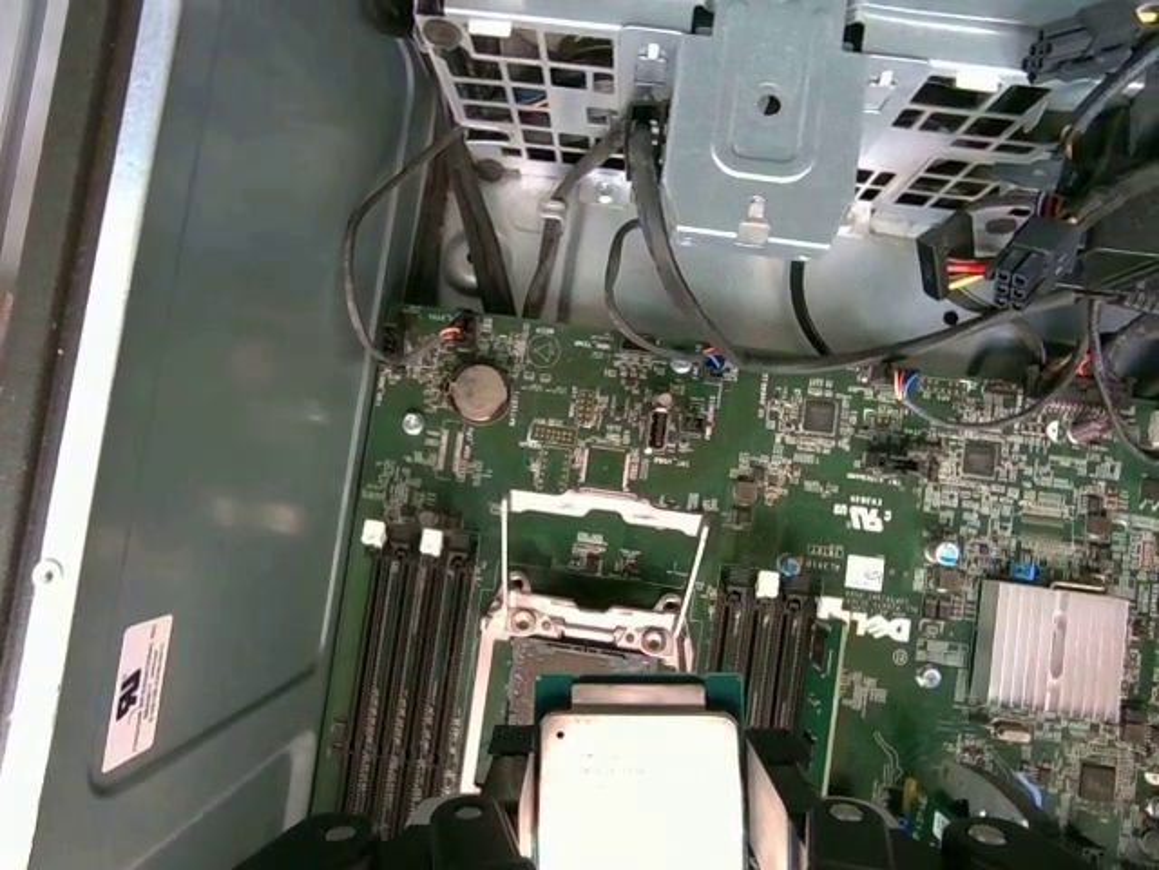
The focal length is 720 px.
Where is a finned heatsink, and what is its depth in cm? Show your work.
Location: (1053, 644)
Edge pixels: (1042, 712), (1058, 591)
Span in the image = sqrt((1058 - 1042)^2 + (712 - 591)^2) = 122 px
Physical span ≈ 4.1 cm
Depth = focal length * physical span / span in the image = 720 * 4.1 / 122 = 24.2 cm
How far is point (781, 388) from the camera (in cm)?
26.0
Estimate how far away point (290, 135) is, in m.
0.184
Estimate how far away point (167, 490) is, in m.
0.153
